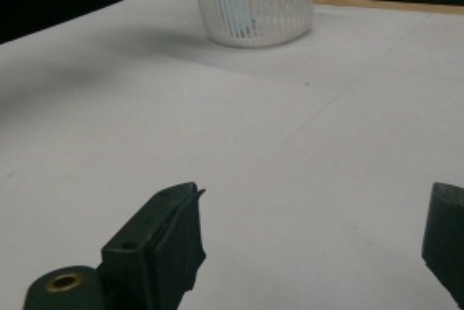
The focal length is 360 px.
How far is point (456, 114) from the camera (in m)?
0.241
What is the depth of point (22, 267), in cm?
18.3
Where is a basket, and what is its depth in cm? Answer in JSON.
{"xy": [255, 22], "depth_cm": 35.0}
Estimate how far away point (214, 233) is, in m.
0.185
